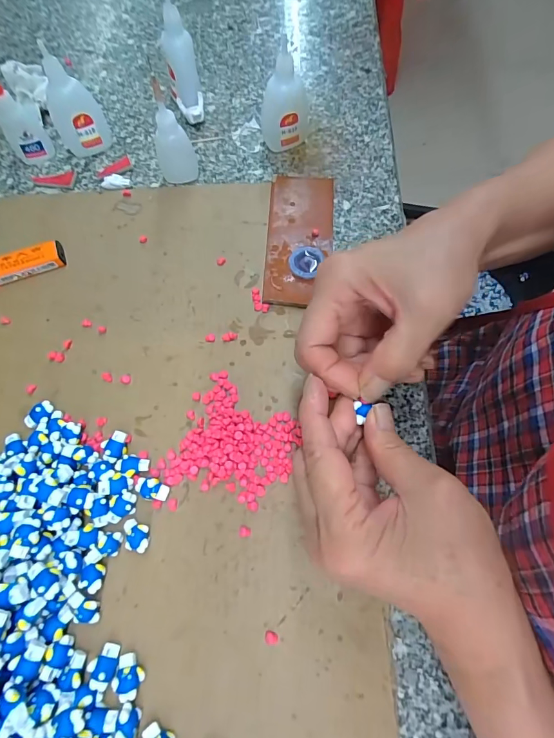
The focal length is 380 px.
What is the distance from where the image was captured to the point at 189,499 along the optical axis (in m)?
0.266

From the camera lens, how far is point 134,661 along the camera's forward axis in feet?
0.749

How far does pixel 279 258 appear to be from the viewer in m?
0.329

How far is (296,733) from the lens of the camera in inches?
8.62

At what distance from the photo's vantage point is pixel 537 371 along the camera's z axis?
208mm

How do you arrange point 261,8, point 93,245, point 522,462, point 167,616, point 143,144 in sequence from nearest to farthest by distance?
point 522,462
point 167,616
point 93,245
point 143,144
point 261,8

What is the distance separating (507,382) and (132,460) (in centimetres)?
25.0

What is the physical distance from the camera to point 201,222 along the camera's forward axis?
0.354 metres

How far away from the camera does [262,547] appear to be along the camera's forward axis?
25.5cm

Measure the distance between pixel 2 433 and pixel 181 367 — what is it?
0.453 ft

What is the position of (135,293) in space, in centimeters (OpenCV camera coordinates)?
(-12.0, -6.4, 32.5)

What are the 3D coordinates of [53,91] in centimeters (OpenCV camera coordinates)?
(-19.8, -24.6, 33.9)

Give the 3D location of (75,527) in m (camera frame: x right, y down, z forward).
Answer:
(-0.132, 0.104, 0.250)

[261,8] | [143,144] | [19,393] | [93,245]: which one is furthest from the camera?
[261,8]

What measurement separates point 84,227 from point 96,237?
0.060 feet

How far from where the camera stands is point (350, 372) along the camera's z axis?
0.704ft

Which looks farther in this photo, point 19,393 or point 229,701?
point 19,393

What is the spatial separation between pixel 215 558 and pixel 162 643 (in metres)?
0.055

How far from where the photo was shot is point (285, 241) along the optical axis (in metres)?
0.335

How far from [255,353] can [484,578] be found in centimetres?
20.5

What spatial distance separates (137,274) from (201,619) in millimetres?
266

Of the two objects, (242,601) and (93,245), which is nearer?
(242,601)

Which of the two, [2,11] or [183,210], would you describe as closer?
[183,210]
